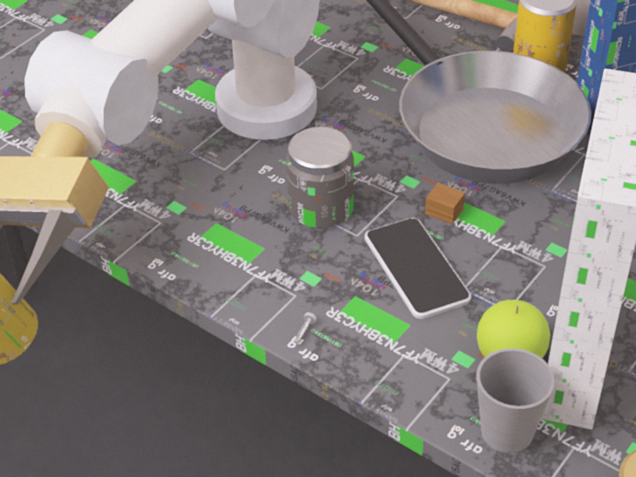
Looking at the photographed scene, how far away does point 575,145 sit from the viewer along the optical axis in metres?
1.545

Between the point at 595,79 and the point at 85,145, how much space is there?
25.17 inches

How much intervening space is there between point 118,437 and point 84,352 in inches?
8.17

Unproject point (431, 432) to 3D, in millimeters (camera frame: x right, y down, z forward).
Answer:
(114, 196, 1229)

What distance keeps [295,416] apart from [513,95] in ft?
2.461

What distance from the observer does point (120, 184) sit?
1.507 meters

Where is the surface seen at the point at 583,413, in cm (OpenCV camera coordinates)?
(26.5, 17.5, 121.5)

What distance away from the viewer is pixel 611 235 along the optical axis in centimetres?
104.5

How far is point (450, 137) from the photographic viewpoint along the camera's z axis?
155.6cm

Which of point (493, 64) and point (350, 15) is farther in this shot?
point (350, 15)

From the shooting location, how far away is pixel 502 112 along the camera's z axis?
1.590 metres

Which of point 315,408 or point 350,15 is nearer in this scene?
point 350,15

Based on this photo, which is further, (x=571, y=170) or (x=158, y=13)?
(x=571, y=170)

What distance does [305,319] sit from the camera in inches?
52.49

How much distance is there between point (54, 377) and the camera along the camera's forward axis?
2.164 m

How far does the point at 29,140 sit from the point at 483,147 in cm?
58.3

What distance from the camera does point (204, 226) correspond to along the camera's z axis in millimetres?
1451
